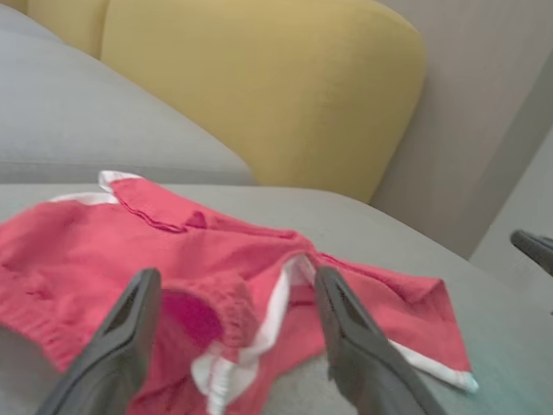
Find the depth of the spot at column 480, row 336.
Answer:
around 372 millimeters
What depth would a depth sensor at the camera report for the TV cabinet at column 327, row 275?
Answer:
I can't answer that: there isn't a TV cabinet in the photo.
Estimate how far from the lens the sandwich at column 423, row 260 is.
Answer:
This image doesn't seem to have a sandwich in it.
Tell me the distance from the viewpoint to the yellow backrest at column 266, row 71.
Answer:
around 818 millimeters
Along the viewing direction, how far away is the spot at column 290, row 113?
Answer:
around 774 millimeters
